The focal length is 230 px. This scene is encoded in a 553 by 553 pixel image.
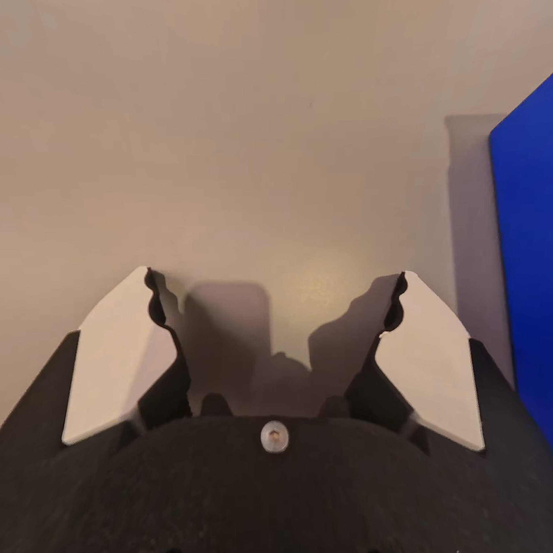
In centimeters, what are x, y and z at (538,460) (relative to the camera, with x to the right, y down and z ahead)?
(5.6, 3.9, 5.0)

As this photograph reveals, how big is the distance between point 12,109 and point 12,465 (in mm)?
204

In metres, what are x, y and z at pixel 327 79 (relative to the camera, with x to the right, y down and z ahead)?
(0.032, -0.126, 0.148)

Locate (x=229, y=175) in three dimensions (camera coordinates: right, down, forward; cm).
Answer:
(-2.8, -6.1, 14.1)

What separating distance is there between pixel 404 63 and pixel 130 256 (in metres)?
0.210

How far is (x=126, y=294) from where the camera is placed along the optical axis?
0.095m

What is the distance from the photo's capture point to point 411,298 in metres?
0.096

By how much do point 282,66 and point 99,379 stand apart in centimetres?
19.2

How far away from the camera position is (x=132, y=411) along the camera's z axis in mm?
57

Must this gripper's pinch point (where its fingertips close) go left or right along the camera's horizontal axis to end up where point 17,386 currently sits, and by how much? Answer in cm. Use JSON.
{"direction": "left", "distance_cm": 14.0}

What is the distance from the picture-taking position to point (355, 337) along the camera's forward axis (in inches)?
5.16

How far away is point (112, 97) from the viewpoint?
14.6cm

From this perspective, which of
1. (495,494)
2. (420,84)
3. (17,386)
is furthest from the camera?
(420,84)

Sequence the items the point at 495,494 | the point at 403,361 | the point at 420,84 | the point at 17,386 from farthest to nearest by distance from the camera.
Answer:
the point at 420,84, the point at 17,386, the point at 403,361, the point at 495,494

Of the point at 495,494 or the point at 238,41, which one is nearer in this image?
the point at 495,494

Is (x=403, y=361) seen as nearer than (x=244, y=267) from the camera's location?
Yes

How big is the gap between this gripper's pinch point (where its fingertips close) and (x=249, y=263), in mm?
18

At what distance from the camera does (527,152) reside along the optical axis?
0.392 ft

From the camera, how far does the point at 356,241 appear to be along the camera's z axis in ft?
0.450

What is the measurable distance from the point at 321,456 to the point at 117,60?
230 mm

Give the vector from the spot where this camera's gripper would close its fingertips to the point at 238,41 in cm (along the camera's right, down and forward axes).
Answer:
(-2.5, -14.3, 0.7)

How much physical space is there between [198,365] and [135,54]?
0.653ft

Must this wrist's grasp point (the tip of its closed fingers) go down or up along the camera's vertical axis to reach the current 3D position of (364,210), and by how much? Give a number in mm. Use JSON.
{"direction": "up", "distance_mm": 30}

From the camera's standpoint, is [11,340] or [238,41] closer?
[11,340]

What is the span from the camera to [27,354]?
12.8cm

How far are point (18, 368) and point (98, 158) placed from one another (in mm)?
127

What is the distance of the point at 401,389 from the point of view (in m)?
0.063
